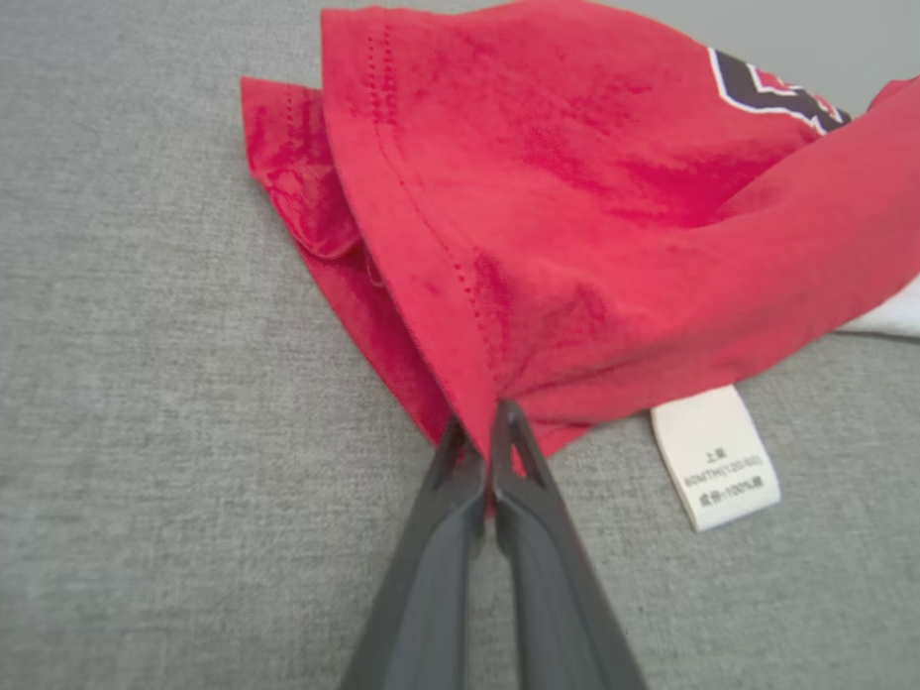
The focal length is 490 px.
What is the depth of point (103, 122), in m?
0.133
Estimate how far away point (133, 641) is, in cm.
7.7
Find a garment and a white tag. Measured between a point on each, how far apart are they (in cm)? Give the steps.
Garment: pixel (593, 216), depth ≈ 14.8 cm
White tag: pixel (717, 459), depth ≈ 12.4 cm
Difference across the image ≈ 7.5 cm
Depth difference = 14.8 - 12.4 = 2.4 cm
Straight-line distance = √(difference across the image² + depth difference²) = √(7.5² + 2.4²) = 7.9 cm
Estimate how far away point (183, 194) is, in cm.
12.5
